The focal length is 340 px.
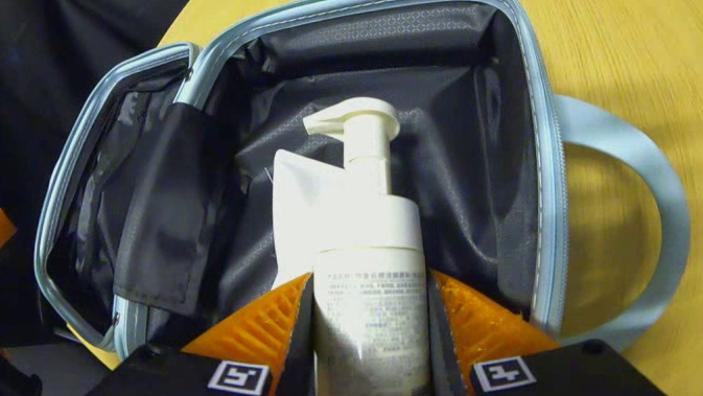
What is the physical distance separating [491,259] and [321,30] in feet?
0.677

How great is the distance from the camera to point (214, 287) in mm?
225

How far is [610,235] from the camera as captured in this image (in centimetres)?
15.3

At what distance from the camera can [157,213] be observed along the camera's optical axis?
0.201 m

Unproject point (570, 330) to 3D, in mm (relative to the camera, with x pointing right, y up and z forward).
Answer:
(122, -95, 149)

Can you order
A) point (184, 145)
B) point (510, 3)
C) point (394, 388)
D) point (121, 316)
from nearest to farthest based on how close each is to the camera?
point (394, 388), point (510, 3), point (121, 316), point (184, 145)

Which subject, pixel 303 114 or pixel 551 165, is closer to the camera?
pixel 551 165

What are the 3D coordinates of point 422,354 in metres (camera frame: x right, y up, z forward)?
(0.025, -0.069, 0.113)

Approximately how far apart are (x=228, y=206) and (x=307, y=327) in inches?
6.20

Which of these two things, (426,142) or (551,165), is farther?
(426,142)

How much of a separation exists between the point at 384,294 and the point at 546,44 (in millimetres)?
240

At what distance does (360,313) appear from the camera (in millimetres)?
117

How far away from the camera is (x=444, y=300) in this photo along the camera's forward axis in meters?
0.125

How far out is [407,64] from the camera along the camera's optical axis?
21.9cm

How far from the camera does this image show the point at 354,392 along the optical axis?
0.349ft

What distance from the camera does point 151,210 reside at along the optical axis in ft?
0.653

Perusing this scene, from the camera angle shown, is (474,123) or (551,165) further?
(474,123)

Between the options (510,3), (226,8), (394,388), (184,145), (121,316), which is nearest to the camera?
(394,388)

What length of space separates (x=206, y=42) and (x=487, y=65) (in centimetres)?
38.5

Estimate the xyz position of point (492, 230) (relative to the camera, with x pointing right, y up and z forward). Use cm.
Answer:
(8.0, -2.4, 18.1)

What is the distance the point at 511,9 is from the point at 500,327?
0.176 m

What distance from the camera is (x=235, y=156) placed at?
0.868 ft

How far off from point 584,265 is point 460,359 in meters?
0.123
